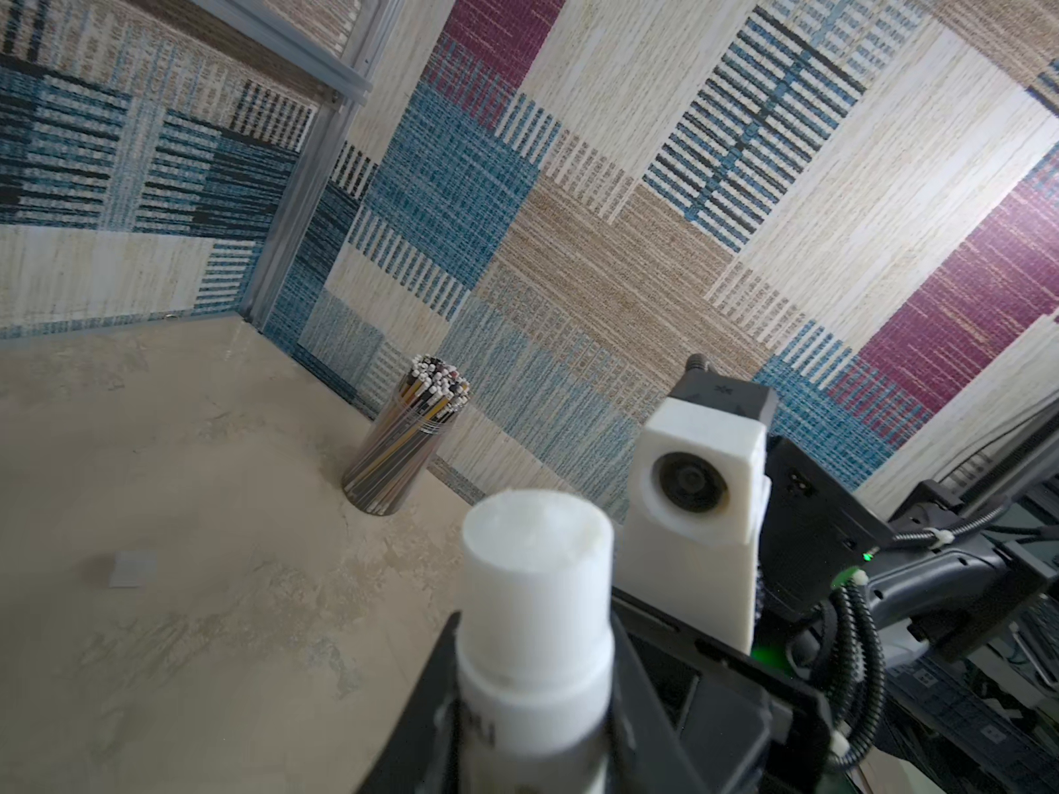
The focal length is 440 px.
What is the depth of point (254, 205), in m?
0.653
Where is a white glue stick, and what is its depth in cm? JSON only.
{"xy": [535, 632], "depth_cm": 6.0}
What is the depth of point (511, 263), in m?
0.661
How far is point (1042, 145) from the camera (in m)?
0.503
